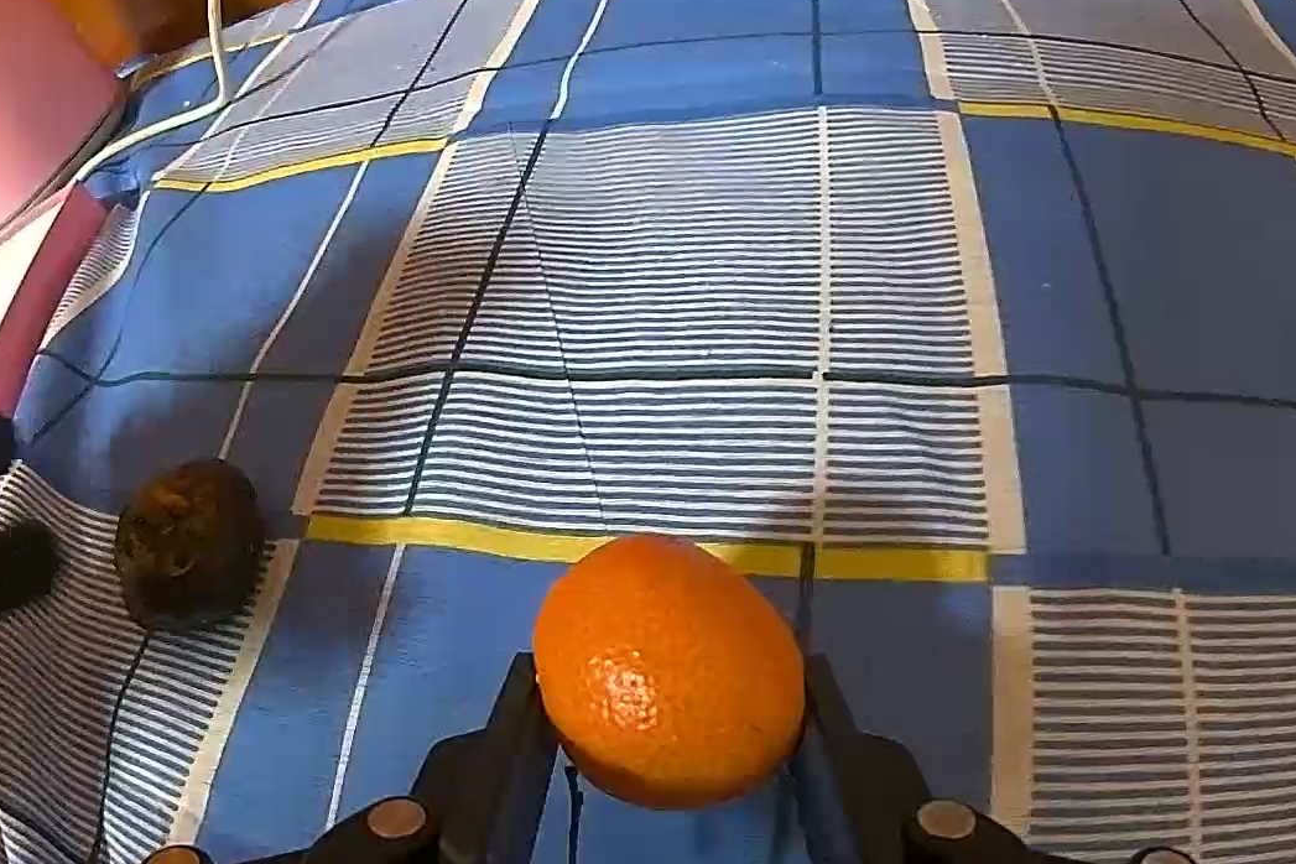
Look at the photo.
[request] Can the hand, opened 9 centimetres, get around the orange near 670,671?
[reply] Yes
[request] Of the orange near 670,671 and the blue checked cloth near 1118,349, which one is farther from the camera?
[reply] The blue checked cloth
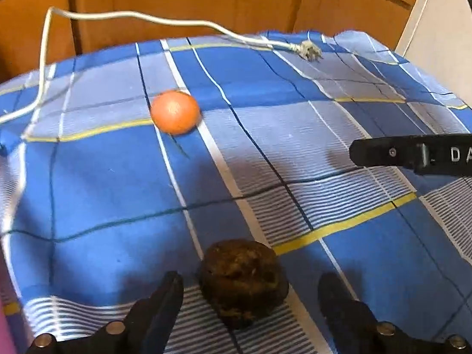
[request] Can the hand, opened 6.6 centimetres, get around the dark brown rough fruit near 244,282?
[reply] Yes
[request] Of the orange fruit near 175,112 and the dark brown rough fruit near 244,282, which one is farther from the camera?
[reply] The orange fruit
